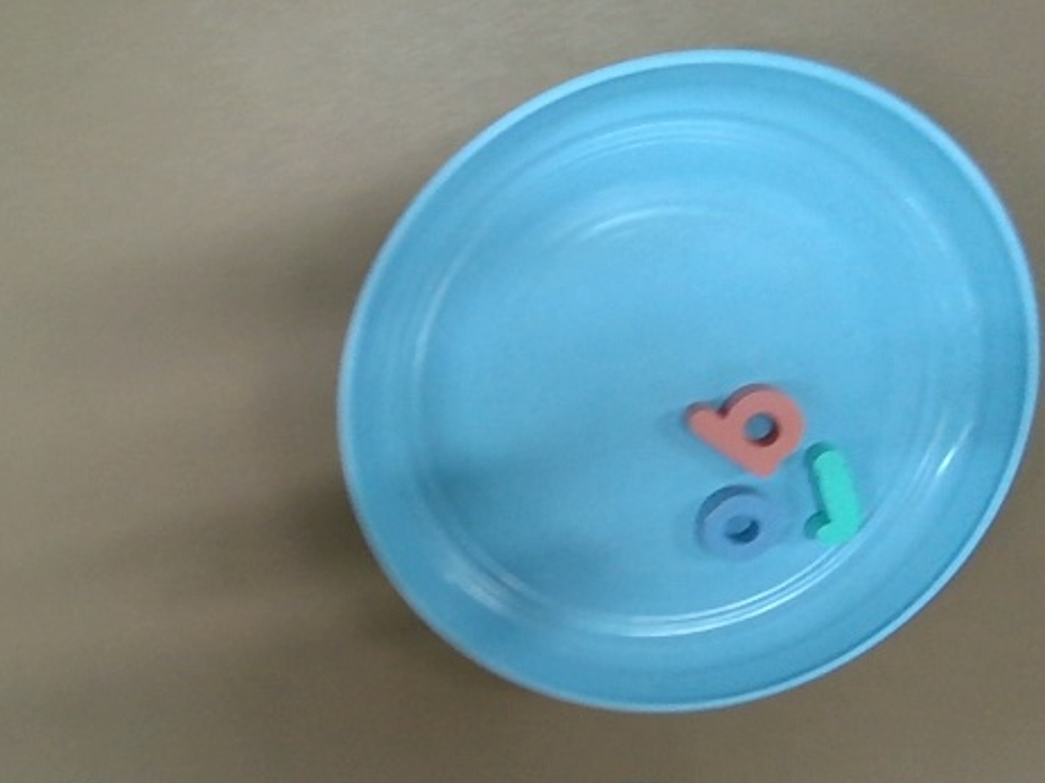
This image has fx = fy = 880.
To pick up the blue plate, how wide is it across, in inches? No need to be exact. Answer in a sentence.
Measured across, the blue plate comes to 8 inches.

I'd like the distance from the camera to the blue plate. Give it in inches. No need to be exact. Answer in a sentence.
The blue plate lies at roughly 10 inches from the camera.

